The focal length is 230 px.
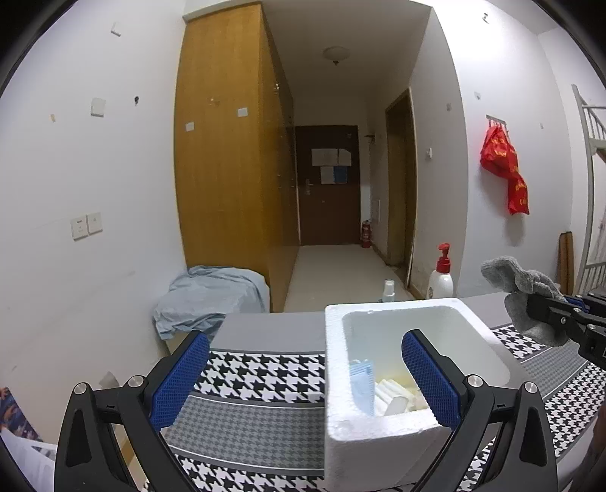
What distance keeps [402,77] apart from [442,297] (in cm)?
247.2

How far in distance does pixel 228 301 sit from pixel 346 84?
335.1cm

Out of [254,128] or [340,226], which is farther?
[340,226]

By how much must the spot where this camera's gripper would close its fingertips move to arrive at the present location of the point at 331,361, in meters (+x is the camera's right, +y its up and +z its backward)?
(0.022, -0.047, -0.052)

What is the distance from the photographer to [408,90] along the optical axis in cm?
160.4

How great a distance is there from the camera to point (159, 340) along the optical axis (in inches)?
43.37

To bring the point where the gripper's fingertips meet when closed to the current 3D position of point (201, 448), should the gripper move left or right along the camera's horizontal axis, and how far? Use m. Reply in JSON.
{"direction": "left", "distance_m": 0.139}

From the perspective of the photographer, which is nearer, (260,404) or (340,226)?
(260,404)

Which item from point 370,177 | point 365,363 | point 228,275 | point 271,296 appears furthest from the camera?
point 370,177

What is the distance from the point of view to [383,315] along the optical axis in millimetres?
259

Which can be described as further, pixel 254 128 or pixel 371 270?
pixel 371 270

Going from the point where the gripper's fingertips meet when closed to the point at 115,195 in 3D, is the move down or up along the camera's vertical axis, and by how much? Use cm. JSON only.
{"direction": "up", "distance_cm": 35.3}

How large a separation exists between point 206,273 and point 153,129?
0.98 meters

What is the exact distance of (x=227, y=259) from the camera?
1.46m

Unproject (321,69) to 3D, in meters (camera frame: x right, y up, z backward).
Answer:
(0.214, 2.436, -2.177)

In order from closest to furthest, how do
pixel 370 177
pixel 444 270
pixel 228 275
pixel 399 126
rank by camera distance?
pixel 444 270
pixel 228 275
pixel 399 126
pixel 370 177

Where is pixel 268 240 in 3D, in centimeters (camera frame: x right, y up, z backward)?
(-23.8, 15.0, -153.3)

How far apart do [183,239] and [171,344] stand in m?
0.71

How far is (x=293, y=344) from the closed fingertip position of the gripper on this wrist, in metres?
0.35

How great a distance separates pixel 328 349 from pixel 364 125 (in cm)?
404.0

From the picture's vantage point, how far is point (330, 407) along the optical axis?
0.14 meters

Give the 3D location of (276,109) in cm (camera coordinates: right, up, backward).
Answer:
(-25.3, 139.5, -176.5)

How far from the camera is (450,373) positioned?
70 mm

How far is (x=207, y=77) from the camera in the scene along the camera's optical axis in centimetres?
105.6

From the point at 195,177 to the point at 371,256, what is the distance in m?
2.70

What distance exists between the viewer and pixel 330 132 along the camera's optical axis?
133.82 inches

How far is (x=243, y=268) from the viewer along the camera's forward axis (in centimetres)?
148.1
